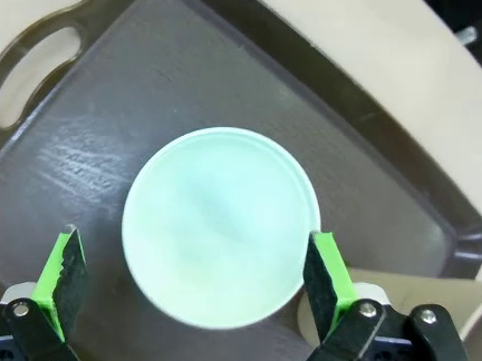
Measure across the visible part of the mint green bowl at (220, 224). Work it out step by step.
True size: about 11.2 cm
Opposite edges: (187, 323), (250, 130)
Apparent size = sqrt((250 - 187)^2 + (323 - 130)^2) = 203 px
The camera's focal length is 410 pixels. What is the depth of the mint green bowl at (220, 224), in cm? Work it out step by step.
Depth = focal length * true size / apparent size = 410 * 11.2 / 203 = 22.6 cm
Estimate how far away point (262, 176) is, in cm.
22.6
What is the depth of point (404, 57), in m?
0.321
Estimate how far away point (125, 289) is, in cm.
25.4
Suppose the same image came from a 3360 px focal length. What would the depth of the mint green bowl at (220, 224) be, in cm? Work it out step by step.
Depth = focal length * true size / apparent size = 3360 * 11.2 / 203 = 185.4 cm
